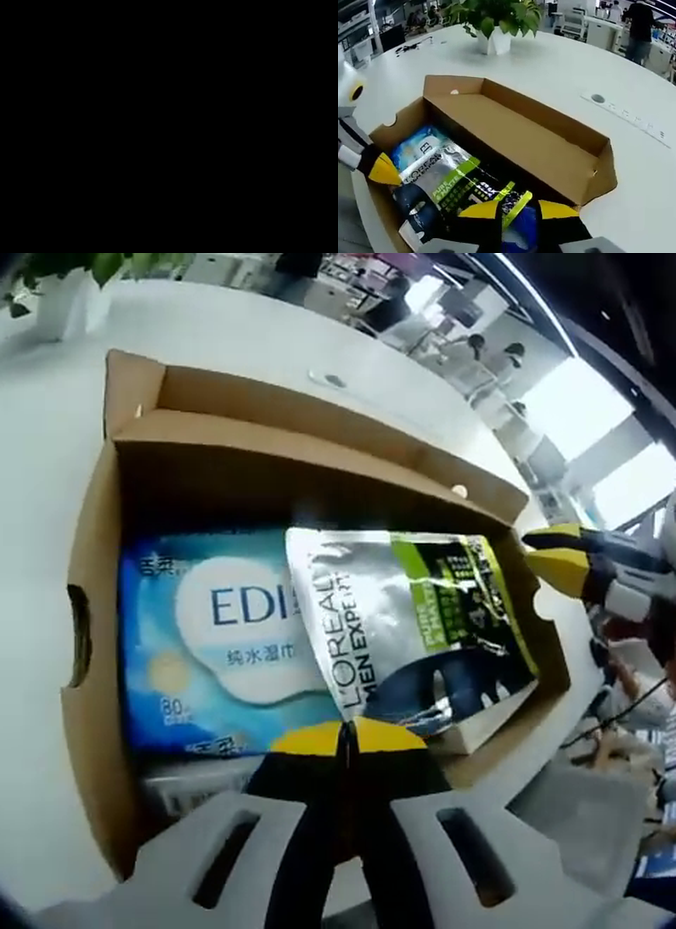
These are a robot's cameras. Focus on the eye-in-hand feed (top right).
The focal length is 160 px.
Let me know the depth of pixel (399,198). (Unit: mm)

160

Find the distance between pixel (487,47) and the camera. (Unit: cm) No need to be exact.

62

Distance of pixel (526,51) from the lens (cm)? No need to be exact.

67

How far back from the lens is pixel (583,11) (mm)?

3642

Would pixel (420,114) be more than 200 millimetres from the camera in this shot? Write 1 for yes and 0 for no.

1

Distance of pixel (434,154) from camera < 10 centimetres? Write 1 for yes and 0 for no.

0

